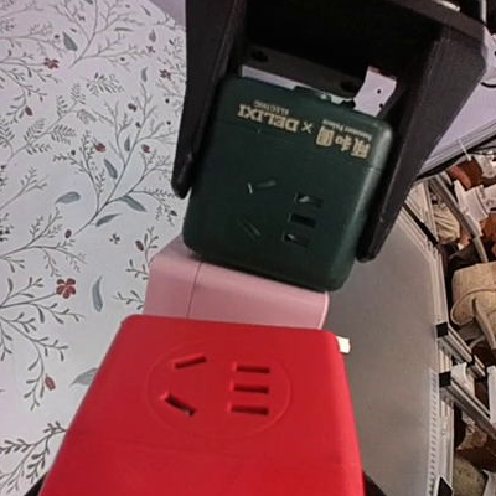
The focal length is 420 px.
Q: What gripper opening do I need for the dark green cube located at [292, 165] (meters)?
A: 0.052 m
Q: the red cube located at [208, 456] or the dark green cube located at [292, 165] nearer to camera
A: the red cube
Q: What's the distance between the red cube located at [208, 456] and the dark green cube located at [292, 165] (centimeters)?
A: 8.3 cm
